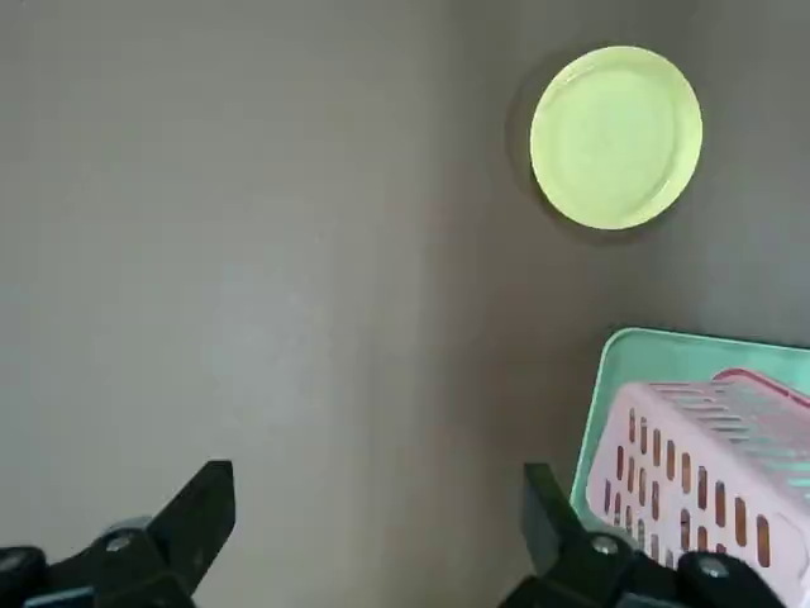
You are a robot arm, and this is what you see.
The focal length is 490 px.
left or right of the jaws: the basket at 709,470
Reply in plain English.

For alignment with the basket at 709,470, the direction of travel is right.

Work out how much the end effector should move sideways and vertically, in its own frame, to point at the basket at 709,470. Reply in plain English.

To center the basket at 709,470 on the tool axis, the gripper moves 19.8 cm right and 7.0 cm down.

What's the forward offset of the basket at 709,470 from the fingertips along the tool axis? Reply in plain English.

Only counting the approach direction, the basket at 709,470 is forward of the fingertip plane by 14.9 cm.

